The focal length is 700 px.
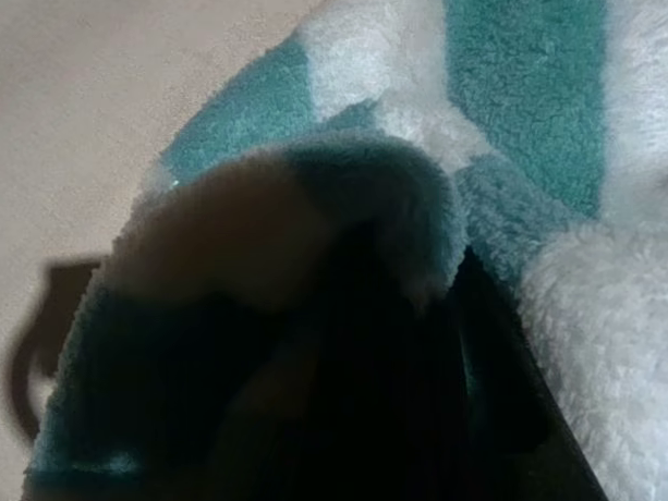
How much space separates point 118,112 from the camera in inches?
6.30

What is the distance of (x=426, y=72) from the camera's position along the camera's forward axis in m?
0.14

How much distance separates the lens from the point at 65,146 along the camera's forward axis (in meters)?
0.16

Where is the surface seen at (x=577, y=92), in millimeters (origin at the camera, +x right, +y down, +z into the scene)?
(50, -33, 146)

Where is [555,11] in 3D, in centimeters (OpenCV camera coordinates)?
(4.6, -4.9, 14.5)

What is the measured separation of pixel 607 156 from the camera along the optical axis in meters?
0.14

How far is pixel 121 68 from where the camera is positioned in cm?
16.1

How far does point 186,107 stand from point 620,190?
97mm

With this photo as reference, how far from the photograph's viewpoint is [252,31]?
6.46 inches

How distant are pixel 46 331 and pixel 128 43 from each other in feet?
0.22

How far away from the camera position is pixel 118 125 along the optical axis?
160 mm

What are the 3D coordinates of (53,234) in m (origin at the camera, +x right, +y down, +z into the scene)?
(-0.062, -0.003, 0.157)

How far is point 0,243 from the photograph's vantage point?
0.511 feet

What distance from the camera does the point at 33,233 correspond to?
15.7 cm
